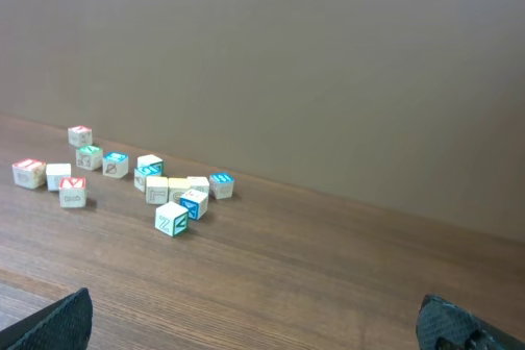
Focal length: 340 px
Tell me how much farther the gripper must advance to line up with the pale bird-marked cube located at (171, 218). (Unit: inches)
Roughly 11.5 in.
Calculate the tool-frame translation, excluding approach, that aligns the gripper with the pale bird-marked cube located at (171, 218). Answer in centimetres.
It's 10.6 cm left and 13.9 cm down in the gripper's frame.
